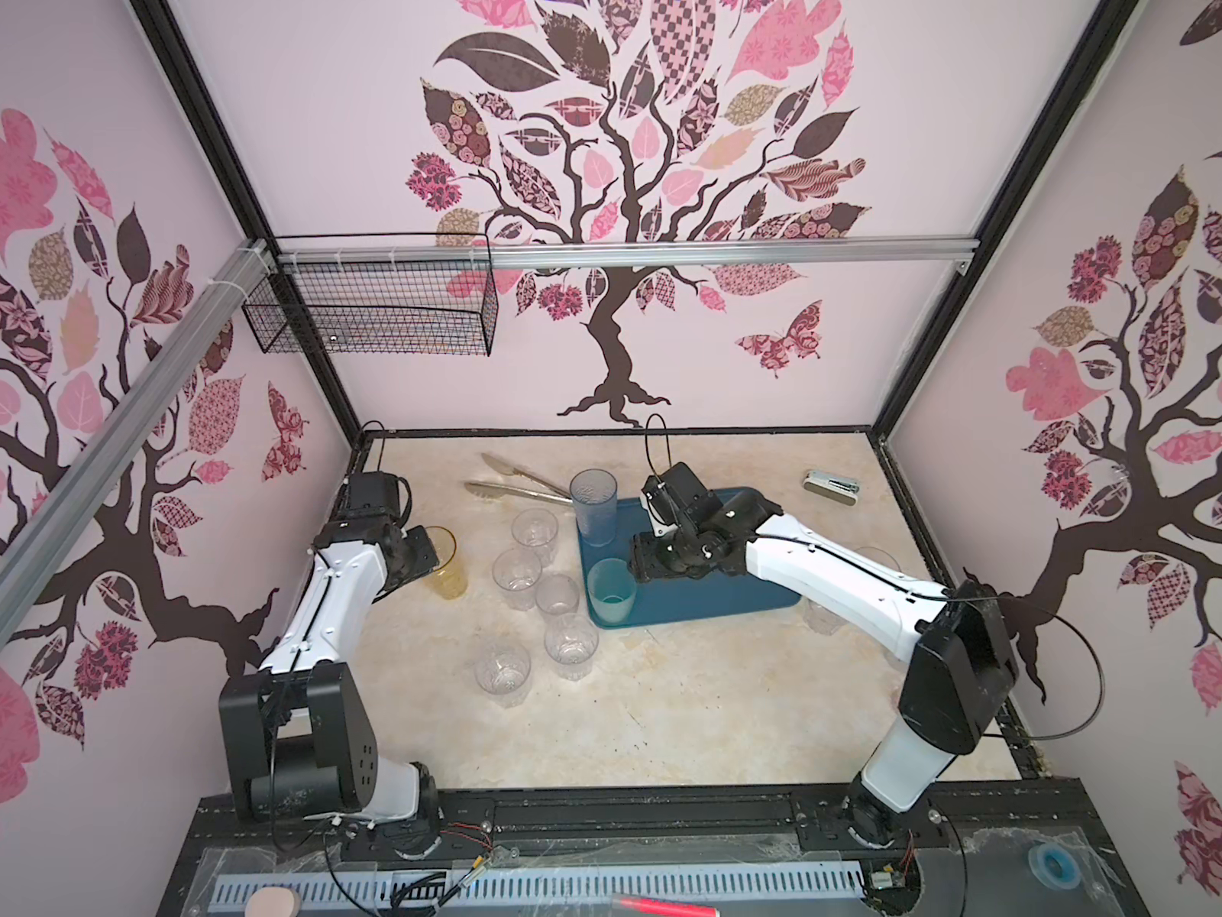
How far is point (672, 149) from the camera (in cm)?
83.6
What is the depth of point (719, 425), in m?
1.265
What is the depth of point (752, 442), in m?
1.223
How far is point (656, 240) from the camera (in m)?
0.950
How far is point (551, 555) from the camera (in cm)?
100.9
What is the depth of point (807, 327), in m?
1.104
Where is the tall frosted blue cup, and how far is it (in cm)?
(594, 490), 101.2 cm
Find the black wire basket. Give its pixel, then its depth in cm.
(438, 309), 82.2 cm
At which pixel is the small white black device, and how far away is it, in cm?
(844, 490), 110.7 cm
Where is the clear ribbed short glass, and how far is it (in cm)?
(502, 669), 88.6 cm
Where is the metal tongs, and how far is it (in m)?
(525, 484), 1.137 m
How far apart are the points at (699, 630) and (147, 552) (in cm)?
80.0
